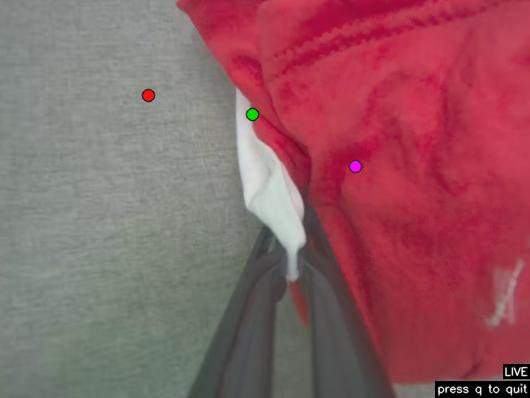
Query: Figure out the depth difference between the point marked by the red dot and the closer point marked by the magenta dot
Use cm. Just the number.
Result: 2.0
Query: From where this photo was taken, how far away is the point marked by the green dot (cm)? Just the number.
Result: 13.0
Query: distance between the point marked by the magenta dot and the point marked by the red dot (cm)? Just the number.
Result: 9.7
